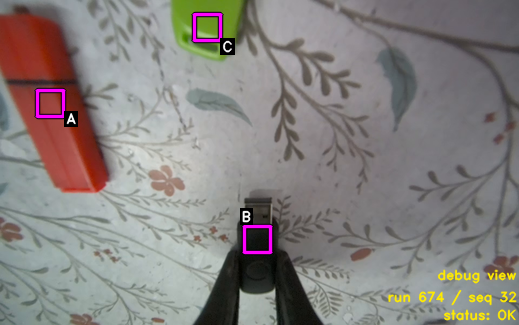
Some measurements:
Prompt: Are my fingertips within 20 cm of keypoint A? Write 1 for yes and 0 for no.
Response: 1

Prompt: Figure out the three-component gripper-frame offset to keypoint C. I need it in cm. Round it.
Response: left: 1, then up: 10, then back: 0

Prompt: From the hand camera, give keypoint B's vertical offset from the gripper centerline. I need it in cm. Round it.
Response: up: 2

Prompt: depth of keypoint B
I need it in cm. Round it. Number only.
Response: 8

